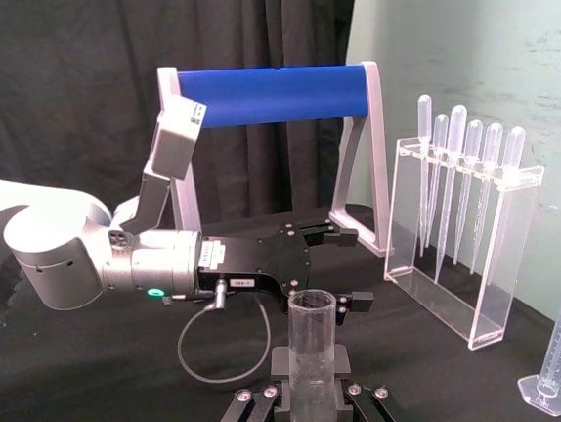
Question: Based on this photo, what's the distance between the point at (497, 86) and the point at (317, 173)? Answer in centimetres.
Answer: approx 42.1cm

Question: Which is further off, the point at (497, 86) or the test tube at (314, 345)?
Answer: Probably the point at (497, 86).

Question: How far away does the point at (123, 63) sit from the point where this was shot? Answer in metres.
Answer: Estimated at 1.042m.

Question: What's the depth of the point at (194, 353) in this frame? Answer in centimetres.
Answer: Roughly 41.0cm from the viewpoint.

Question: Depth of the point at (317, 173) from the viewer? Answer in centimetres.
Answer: 92.6cm.

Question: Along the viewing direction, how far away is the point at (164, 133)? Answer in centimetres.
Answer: 24.2cm, roughly.

